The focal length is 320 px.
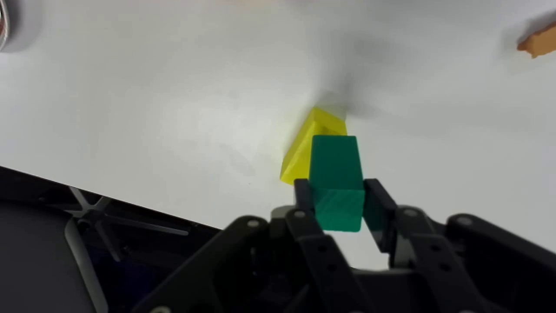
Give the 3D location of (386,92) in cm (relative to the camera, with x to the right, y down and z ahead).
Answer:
(8.2, -5.0, 24.3)

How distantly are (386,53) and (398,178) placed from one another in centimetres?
11.0

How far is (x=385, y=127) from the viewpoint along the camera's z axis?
0.26m

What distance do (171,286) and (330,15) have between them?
0.649 ft

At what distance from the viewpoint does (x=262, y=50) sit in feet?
0.77

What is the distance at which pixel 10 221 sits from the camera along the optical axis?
695 mm

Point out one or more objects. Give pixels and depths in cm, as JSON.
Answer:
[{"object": "green block", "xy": [335, 163], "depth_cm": 18.4}, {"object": "yellow block", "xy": [300, 158], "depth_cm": 24.5}]

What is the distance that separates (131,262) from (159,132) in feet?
4.63

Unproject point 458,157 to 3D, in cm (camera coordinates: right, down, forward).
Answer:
(14.9, -0.1, 26.6)

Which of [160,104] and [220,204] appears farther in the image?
[220,204]

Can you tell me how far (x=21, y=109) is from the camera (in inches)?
11.00

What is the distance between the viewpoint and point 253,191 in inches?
11.90

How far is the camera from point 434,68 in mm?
230

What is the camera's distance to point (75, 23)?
23.8 centimetres

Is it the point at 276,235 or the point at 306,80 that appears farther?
the point at 306,80

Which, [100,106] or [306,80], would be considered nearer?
[306,80]

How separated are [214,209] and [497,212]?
0.27 meters

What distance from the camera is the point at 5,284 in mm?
789
